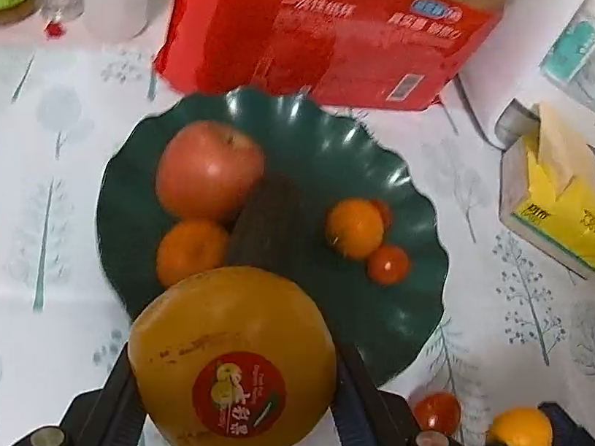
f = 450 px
If the red apple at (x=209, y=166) and the tomato at (x=440, y=414) traded places, would the red apple end up to the right or left of the tomato at (x=440, y=414)?
Answer: right
For the tomato at (x=440, y=414) to be kept by the crop, which half of the frame should be trimmed off, left or right?
Answer: left
For someone opposite the camera, to bring the small orange fruit at (x=355, y=229) closer to the red apple, should I say move it to your left or right?
Answer: right
